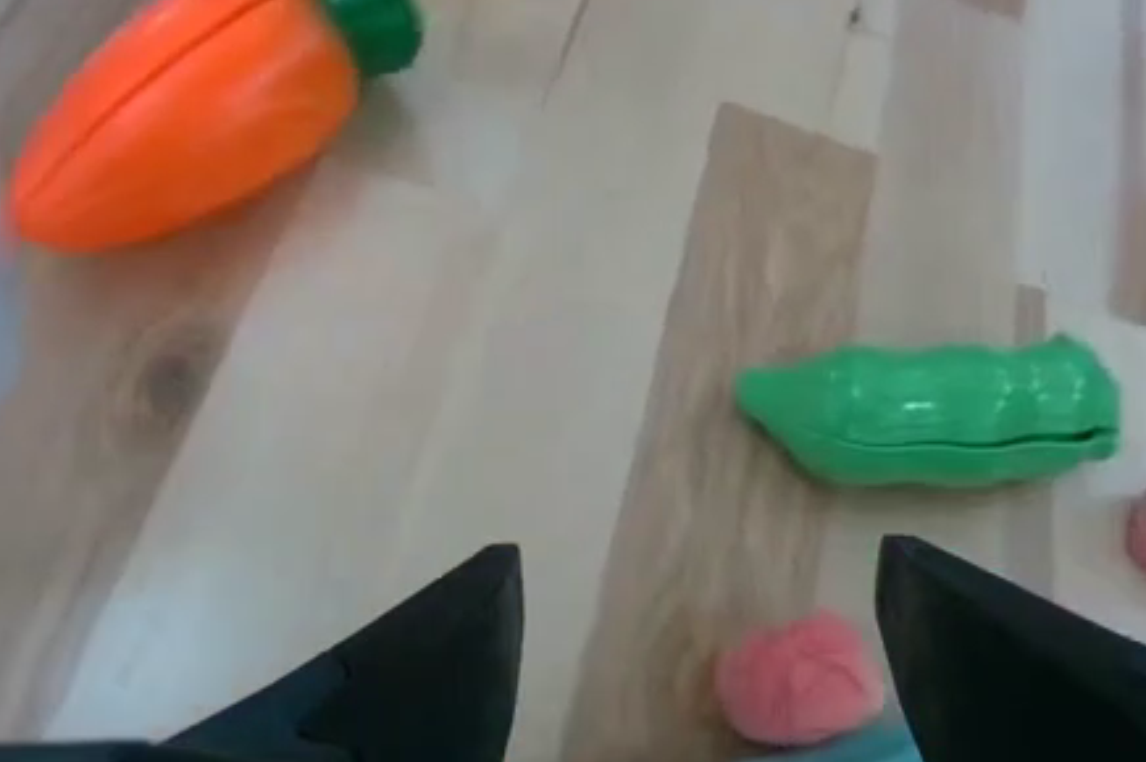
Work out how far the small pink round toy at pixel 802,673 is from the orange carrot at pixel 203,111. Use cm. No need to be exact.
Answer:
~15 cm
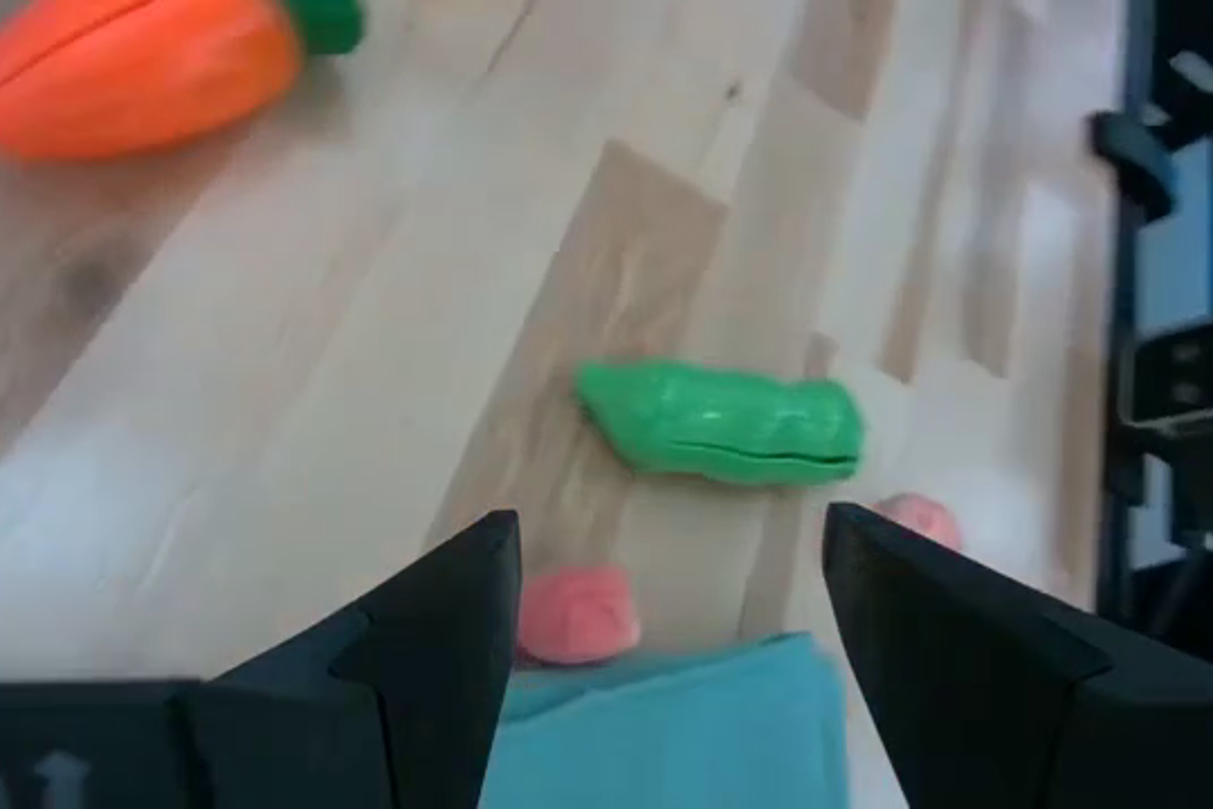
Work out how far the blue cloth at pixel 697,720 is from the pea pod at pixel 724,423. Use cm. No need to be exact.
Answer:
~7 cm
